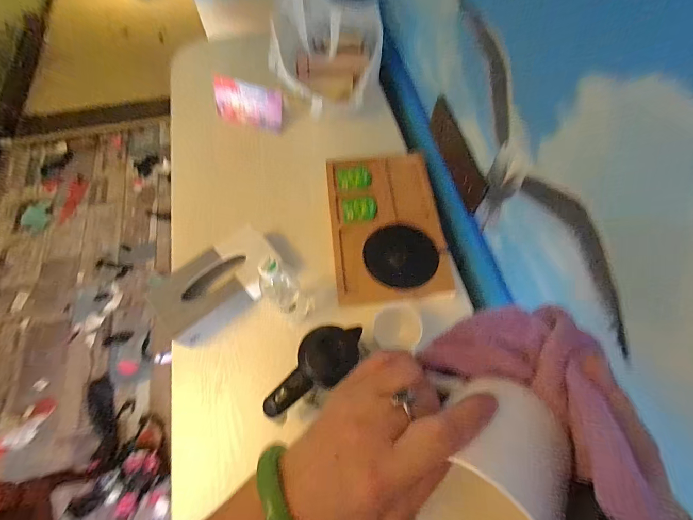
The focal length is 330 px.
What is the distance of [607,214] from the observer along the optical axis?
372mm

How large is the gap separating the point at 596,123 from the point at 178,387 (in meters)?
0.731

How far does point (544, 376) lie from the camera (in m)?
0.211

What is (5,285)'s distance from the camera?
1.332m

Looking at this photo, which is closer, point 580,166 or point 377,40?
point 580,166

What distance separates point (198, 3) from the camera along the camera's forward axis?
4.384 ft

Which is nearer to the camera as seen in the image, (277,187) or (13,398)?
(277,187)

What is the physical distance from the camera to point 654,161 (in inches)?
12.40

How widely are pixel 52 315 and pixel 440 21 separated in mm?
1656

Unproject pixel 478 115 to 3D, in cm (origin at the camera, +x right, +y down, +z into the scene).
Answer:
(23.5, -25.7, 57.9)

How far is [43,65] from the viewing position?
74.42 inches

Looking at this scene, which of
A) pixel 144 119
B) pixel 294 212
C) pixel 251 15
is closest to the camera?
pixel 294 212

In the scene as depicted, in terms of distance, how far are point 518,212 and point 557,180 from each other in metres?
0.094

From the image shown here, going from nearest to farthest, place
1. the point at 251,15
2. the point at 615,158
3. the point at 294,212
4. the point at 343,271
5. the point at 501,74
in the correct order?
the point at 615,158
the point at 501,74
the point at 343,271
the point at 294,212
the point at 251,15

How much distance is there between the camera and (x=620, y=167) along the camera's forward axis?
349 mm

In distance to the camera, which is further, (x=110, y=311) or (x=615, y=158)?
(x=110, y=311)

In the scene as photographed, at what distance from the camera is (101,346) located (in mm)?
1268

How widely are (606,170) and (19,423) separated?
5.782 feet

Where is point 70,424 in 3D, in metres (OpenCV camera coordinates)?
(-0.960, 0.572, 1.132)

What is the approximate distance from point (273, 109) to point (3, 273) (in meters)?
1.421

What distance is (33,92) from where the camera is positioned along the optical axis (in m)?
1.831

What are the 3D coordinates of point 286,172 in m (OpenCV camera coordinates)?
(-0.147, -0.218, 0.806)

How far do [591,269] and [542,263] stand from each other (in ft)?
0.283
